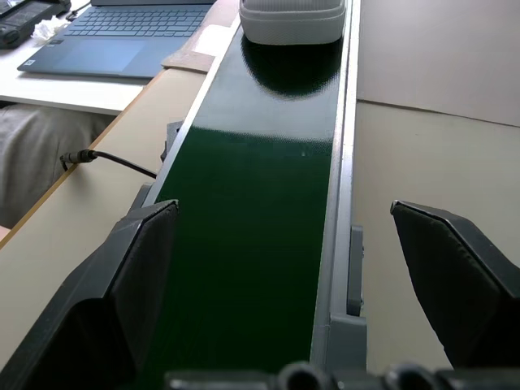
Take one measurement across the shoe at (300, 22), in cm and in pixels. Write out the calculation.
True size: about 6.6 cm
Opposite edges: (240, 22), (342, 22)
Size in the image = 342 - 240 = 102 px
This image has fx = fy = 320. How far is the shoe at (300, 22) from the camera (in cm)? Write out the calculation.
Distance from the camera = focal length * true size / size in the image = 320 * 6.6 / 102 = 20.7 cm
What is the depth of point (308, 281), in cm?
12.2
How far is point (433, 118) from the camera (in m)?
0.26
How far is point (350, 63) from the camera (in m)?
0.20
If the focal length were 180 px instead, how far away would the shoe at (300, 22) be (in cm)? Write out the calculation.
Distance from the camera = focal length * true size / size in the image = 180 * 6.6 / 102 = 11.6 cm
